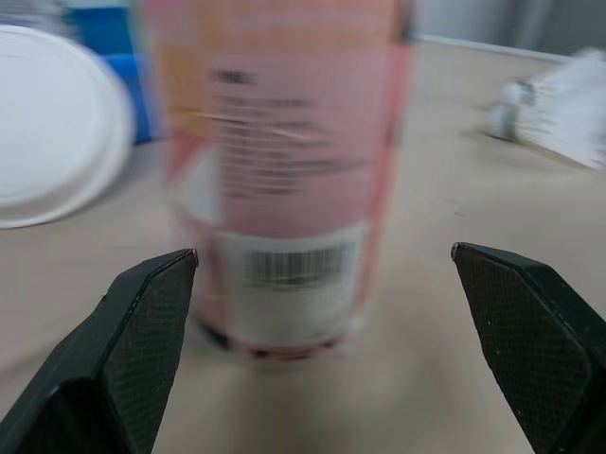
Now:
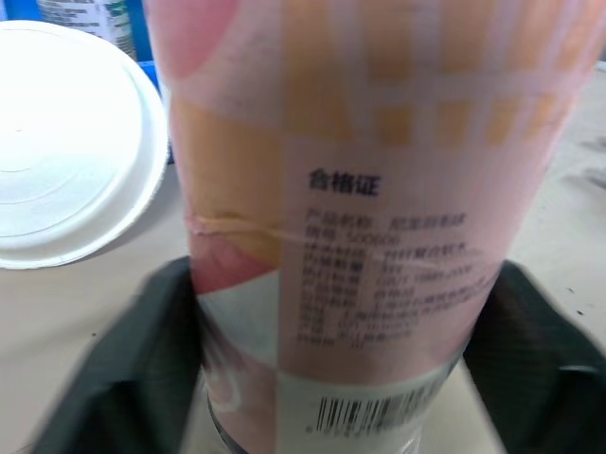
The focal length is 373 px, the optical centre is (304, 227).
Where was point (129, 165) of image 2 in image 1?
[94, 139]
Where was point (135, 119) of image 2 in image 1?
[95, 103]
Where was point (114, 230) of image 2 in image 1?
[88, 191]
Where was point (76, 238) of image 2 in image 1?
[56, 200]
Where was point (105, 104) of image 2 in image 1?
[67, 92]
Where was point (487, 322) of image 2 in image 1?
on the gripper
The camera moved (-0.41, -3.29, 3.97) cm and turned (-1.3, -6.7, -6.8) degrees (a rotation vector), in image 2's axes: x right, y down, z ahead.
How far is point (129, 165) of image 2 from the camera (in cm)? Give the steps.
Same point in image 1: (94, 139)
Lens distortion: small
With the camera's turn undone = (94, 139) rotated by (1.3, 6.7, 6.8) degrees = (158, 114)
Parallax in y = 114 - 165 = -51 px
Pixels from centre = 114 - 227 = -113 px
Depth = (focal length * move down - pixels from centre * move ahead) / parallax = (373 * (-3.29) - (-113) * 3.97) / (-51) = (-1227.17 - (-448.61)) / (-51) = -778.56 / (-51) = 15.3 cm
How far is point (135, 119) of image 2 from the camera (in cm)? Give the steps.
Same point in image 1: (95, 103)
Lens distortion: small
With the camera's turn undone = (95, 103) rotated by (1.3, 6.7, 6.8) degrees = (163, 80)
Parallax in y = 80 - 119 = -39 px
Pixels from centre = 80 - 227 = -147 px
Depth = (focal length * move down - pixels from centre * move ahead) / parallax = (373 * (-3.29) - (-147) * 3.97) / (-39) = (-1227.17 - (-583.59)) / (-39) = -643.58 / (-39) = 16.5 cm
